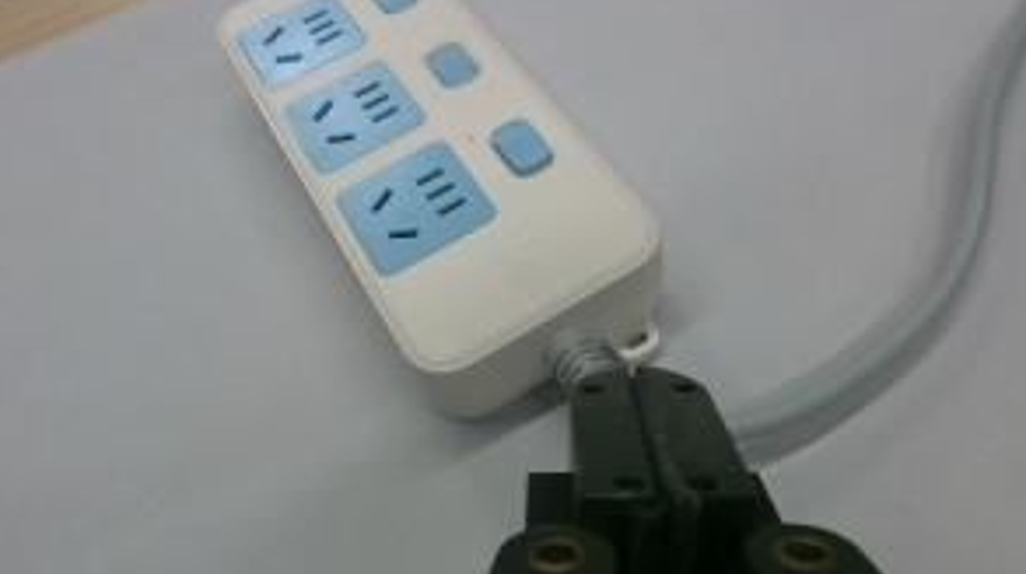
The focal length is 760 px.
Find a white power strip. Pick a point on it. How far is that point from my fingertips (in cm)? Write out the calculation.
Where the fingertips would meet: at (635, 429), depth ≈ 11.4 cm
White power strip: at (495, 229), depth ≈ 19.3 cm
Forward = object depth - fingertip depth = 19.3 - 11.4 = 7.9 cm
Right of the fingertips ≈ -2.9 cm
Down from the fingertips ≈ -4.5 cm
Total distance = sqrt(forward^2 + right^2 + down^2) = sqrt(7.9^2 + (-2.9)^2 + (-4.5)^2) = 9.5 cm
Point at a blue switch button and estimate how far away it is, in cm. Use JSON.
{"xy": [523, 145], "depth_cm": 20.3}
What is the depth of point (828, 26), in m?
0.256
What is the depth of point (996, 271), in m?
0.206
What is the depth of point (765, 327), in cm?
20.5
